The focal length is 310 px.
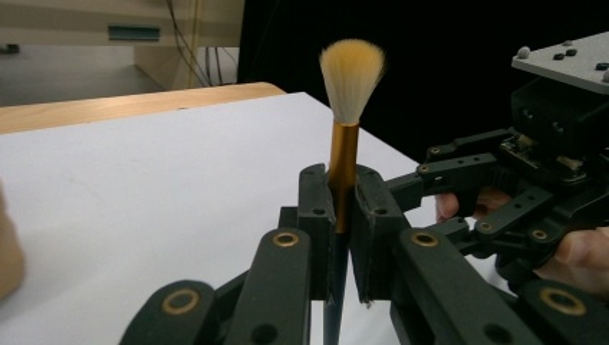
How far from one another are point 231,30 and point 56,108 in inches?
56.01

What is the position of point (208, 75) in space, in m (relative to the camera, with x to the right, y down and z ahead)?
(-0.545, -0.558, 1.794)

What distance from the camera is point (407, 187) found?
191mm

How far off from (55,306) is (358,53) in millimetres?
248

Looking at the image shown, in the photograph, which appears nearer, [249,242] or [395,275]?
[395,275]

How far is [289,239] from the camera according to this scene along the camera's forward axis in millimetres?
73

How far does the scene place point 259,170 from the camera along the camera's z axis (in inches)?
15.44

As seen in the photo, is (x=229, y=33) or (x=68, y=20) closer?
(x=68, y=20)

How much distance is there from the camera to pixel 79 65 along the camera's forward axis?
5.531 ft

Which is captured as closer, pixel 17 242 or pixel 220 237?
pixel 17 242

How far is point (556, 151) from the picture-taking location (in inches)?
6.84

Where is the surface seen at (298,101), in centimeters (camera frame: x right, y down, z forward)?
(-1.0, -13.9, 61.4)

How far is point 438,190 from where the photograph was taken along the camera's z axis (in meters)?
0.20

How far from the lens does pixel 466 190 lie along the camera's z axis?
0.692 feet

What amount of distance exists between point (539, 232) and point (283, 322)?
159 mm

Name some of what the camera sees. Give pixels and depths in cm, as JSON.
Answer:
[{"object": "make-up brush", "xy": [343, 151], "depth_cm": 9.1}]

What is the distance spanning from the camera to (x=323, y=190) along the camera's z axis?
91mm

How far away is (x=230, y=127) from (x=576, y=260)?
0.40 metres
